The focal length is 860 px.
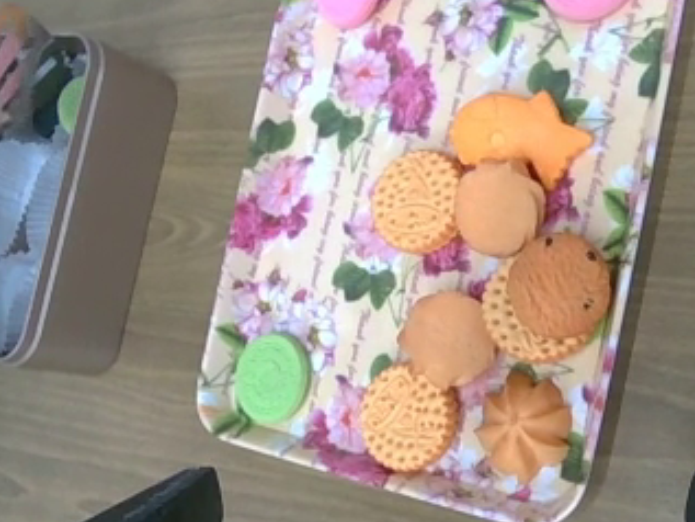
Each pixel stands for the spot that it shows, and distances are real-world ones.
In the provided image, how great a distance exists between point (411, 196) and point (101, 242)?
195 mm

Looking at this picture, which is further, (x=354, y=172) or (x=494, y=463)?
(x=354, y=172)

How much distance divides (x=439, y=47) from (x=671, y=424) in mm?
203

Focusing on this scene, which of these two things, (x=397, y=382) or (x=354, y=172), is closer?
(x=397, y=382)

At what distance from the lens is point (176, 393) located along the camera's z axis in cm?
47.7

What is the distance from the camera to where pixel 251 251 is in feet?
1.494

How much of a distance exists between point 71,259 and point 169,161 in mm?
80

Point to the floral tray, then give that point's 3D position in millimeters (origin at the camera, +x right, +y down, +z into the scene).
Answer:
(468, 36), at (56, -101, 400)

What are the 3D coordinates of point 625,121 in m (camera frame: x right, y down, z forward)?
(0.114, -0.057, 0.347)

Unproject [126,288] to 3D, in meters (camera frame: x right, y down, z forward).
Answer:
(-0.125, 0.017, 0.510)

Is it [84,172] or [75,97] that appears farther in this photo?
[75,97]

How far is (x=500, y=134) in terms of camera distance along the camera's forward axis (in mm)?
364

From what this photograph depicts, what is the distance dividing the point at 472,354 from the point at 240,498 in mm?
158

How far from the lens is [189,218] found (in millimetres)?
495

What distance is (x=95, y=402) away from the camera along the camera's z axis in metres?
0.515

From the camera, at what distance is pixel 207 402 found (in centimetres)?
44.8

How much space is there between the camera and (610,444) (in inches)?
12.96

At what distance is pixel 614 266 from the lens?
0.337 meters
